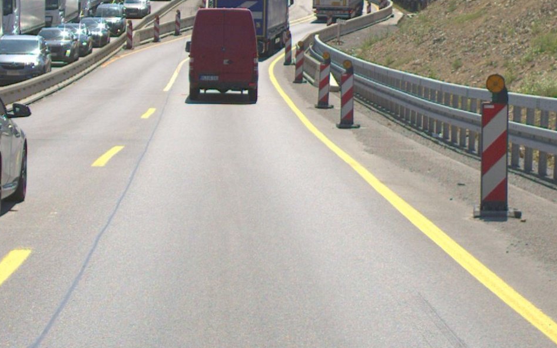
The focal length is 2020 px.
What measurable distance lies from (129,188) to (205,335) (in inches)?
490

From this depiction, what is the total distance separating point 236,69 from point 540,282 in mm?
41141

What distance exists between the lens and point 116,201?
22.0 meters

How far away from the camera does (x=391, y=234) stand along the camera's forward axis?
742 inches

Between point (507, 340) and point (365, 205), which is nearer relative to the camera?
point (507, 340)

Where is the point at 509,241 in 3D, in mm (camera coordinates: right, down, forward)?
(2095, 610, 18446)

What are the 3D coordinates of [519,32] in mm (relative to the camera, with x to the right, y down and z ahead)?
(8883, -5182, 74317)

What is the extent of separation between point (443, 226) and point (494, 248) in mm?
1805

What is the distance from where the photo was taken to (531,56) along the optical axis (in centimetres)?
6645

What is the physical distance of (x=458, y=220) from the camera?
20.8 meters

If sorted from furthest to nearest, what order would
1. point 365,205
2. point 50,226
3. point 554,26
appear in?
point 554,26, point 365,205, point 50,226

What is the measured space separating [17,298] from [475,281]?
3485 mm

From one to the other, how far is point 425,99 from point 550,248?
28.8 m

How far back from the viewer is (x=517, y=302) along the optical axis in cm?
1360

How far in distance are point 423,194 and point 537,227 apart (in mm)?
4716

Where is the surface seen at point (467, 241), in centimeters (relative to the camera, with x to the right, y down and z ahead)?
(171, 60, 1838)

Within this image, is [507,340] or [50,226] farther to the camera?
[50,226]

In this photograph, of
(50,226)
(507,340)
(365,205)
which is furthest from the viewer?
(365,205)

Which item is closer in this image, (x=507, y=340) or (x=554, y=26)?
(x=507, y=340)

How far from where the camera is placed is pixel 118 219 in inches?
767

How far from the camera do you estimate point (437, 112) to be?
47.4 meters

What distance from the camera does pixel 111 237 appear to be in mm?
18036

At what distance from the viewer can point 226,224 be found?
19.5m
